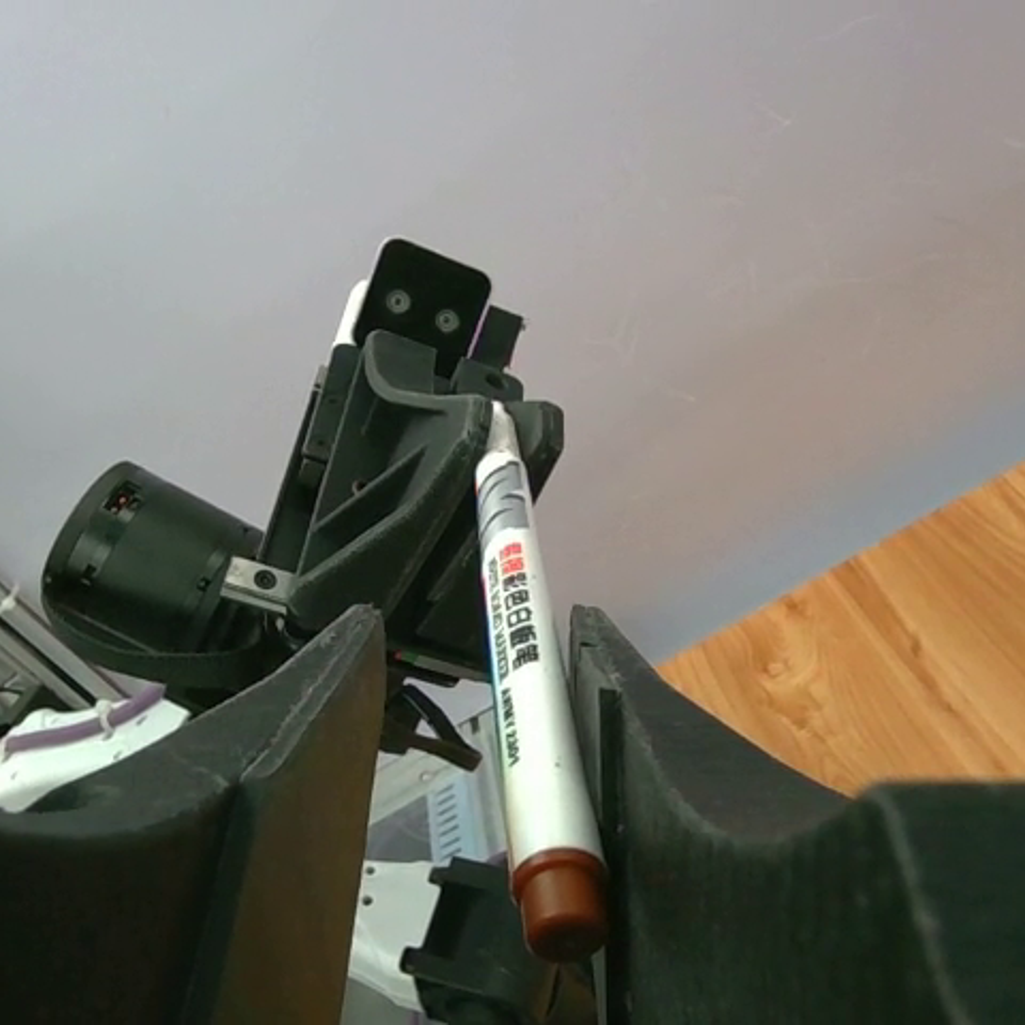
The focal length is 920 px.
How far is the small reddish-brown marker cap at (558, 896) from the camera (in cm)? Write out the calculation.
True span ≈ 1.1 cm
Edge pixels: (558, 848), (558, 962)
Span in pixels = 962 - 848 = 114 px
Distance from the camera = focal length * true span / span in pixels = 920 * 1.1 / 114 = 8.9 cm
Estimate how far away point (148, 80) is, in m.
0.545
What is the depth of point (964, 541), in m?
0.681
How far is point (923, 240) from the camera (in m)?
0.662
